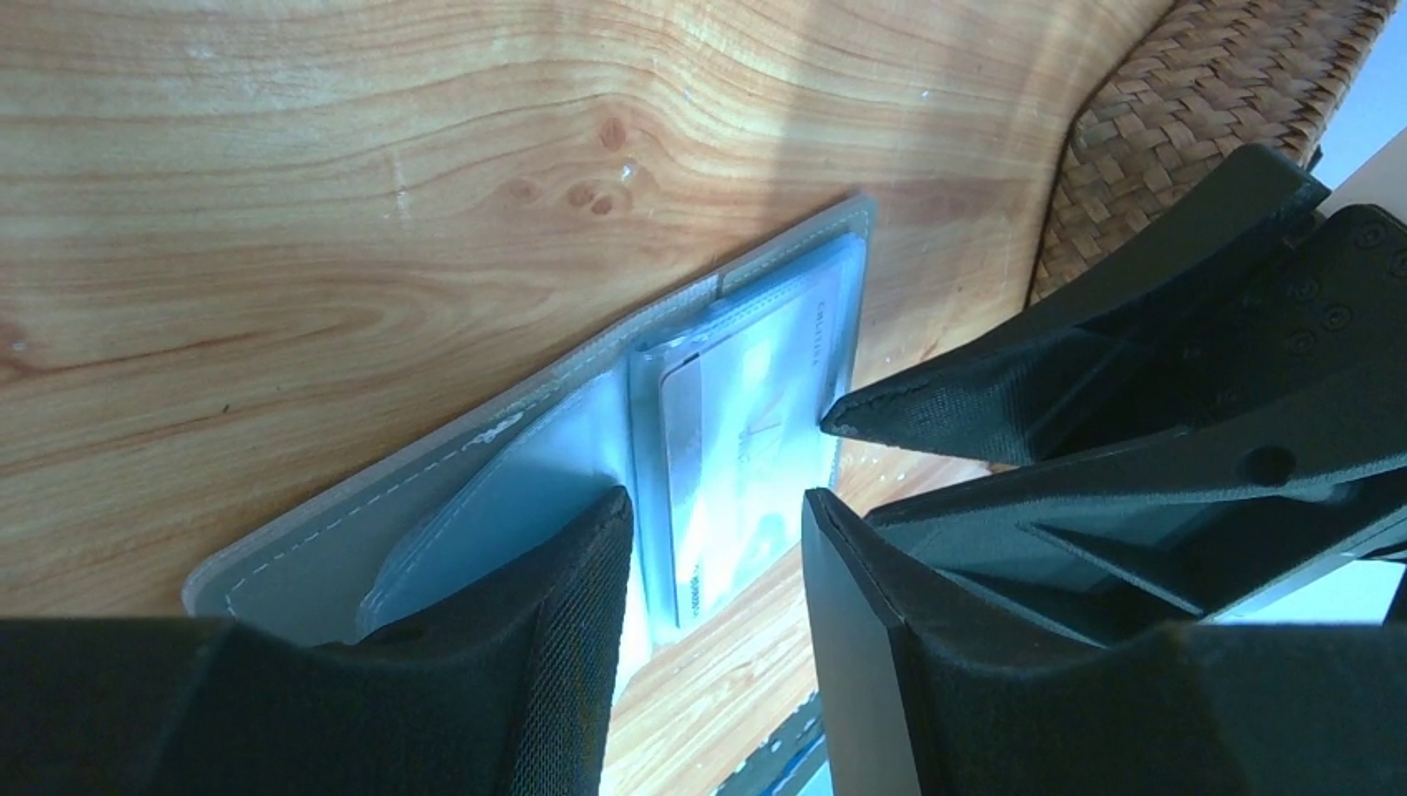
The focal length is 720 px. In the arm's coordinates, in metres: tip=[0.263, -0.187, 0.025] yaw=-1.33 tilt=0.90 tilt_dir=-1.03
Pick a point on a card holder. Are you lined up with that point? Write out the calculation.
Card holder: pixel (467, 498)
Where the gripper would land if lowered straight down: (683, 476)
Error right in the image ≈ -0.044 m
Error up in the image ≈ 0.022 m, after correcting for the viewing angle (in raw pixels, the point is below the landing spot)
Image right, in the arm's axes = (cos(yaw), sin(yaw)) = (cos(-1.33), sin(-1.33)) = (0.238, -0.971)
Image up, in the arm's axes = (-sin(yaw), cos(yaw)) = (0.971, 0.238)
Move = error right × image right + error up × image up = -0.044 × (0.238, -0.971) + 0.022 × (0.971, 0.238) = (0.011, 0.048) m
Target = tip + move = (0.263, -0.187) + (0.011, 0.048) = (0.274, -0.139) m
Distance to move = √(0.011² + 0.048²) = 0.049 m
Lined up (within 0.02 m)? 0.049 ≥ 0.02, so no
